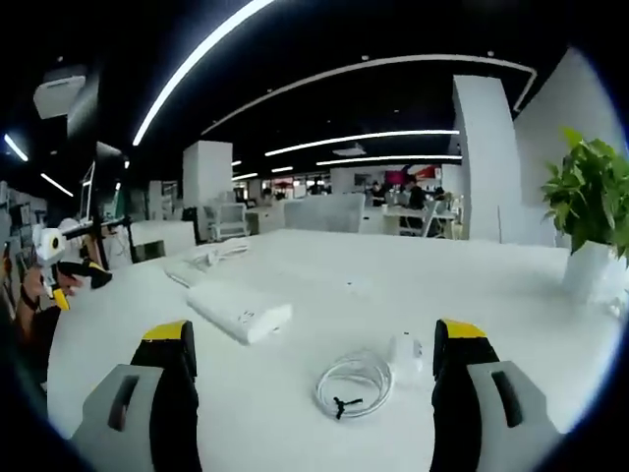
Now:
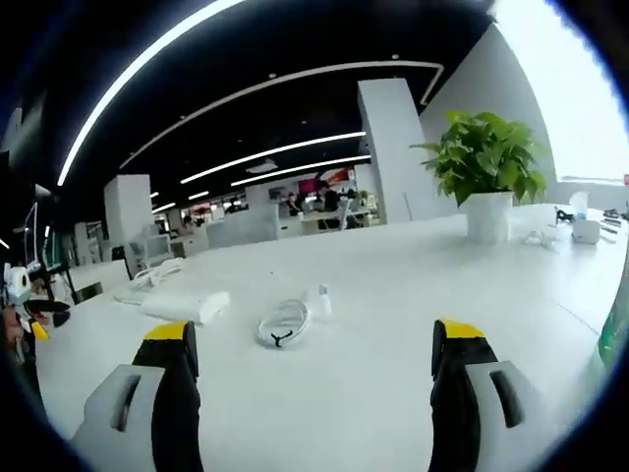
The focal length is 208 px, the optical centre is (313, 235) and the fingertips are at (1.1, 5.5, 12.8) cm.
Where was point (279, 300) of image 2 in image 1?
[355, 344]
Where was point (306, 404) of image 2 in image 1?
out of view
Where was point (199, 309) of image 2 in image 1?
[250, 324]
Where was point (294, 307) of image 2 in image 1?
[373, 361]
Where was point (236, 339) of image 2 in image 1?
[290, 386]
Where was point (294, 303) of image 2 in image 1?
[374, 358]
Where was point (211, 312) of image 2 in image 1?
[265, 329]
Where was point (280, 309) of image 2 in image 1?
[354, 360]
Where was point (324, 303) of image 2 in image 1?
[415, 368]
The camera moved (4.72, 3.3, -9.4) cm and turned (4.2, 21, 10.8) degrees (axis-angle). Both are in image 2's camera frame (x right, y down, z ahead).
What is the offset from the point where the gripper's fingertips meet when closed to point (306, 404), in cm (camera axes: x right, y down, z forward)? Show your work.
Same point in image 1: out of view, so can't triangulate
Estimated depth ≈ 13.3 cm
Right of the camera ≈ -0.7 cm
Down from the camera ≈ 14.4 cm
From the fingertips = (right, down, depth) − fingertips = (-0.7, 14.4, 13.3) − (1.1, 5.5, 12.8) = (-1.8, 8.9, 0.5) cm
Between the fingers? no
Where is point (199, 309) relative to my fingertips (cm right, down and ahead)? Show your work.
Same point in image 1: (250, 324)
Lens distortion: large, but it mostly cancels out here
Corrected for the turn = (250, 324) rotated by (-4.2, -21, -10.8) degrees = (173, 384)
Parallax in y = 384 − 309 = 75 px
Pixels from centre = 384 − 235 = 149 px
Depth = (focal length × move down − pixels from centre × move ahead) / parallax = (208 × 3.3 − 149 × (-9.4)) / 75 = (686.4 − (-1400.6)) / 75 = 2087 / 75 = 27.8 cm
Right of the camera ≈ -18.1 cm
Down from the camera ≈ 11.7 cm
From the fingertips = (right, down, depth) − fingertips = (-18.1, 11.7, 27.8) − (1.1, 5.5, 12.8) = (-19.2, 6.2, 15.0) cm
Between the fingers? no
